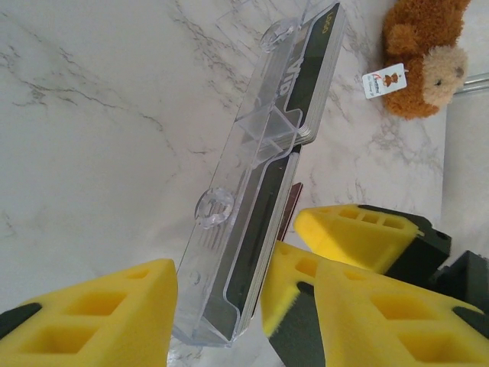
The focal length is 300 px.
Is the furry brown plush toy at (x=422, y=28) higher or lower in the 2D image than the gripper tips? higher
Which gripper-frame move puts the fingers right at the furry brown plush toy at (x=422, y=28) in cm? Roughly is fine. 23 cm right / 6 cm up / 38 cm forward
